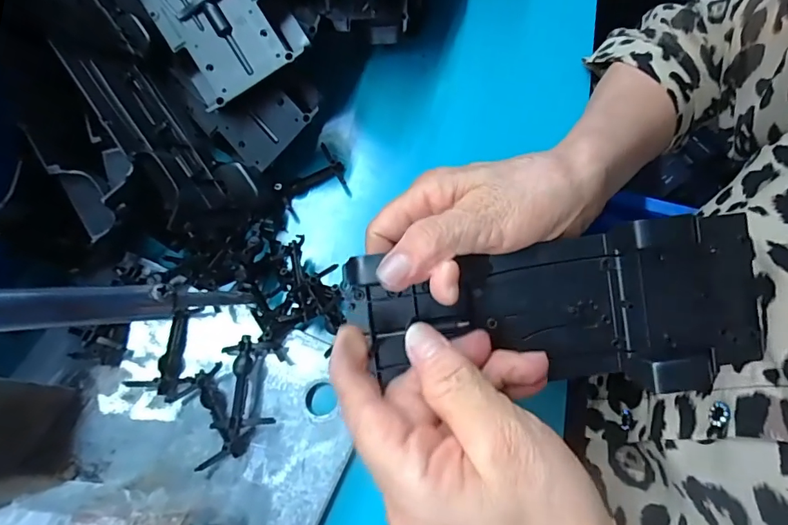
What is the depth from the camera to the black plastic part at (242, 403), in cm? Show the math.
Opposite edges: (248, 336), (197, 470)
Real size across the view ≈ 8.0 cm
Size in the image = √((248 - 197)² + (470 - 336)²) = 143 px
Focal length ≈ 450 px
Distance from the camera = focal length · real size / size in the image = 450 · 8.0 / 143 = 25.2 cm
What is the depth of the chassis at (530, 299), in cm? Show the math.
Opposite edges: (344, 321), (754, 272)
Real size across the view ≈ 19.6 cm
Size in the image = √((754 - 344)² + (321 - 272)²) = 413 px
Distance from the camera = focal length · real size / size in the image = 450 · 19.6 / 413 = 21.4 cm
